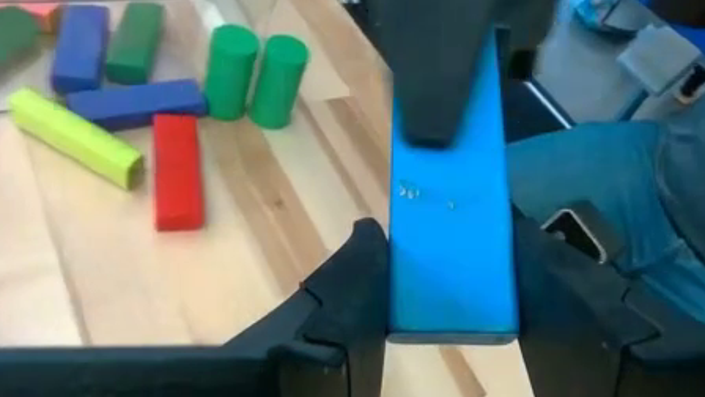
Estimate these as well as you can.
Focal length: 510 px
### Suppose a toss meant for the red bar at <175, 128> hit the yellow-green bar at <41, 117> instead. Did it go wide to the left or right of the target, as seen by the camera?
left

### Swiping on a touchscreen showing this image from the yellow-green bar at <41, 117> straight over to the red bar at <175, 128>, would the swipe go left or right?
right

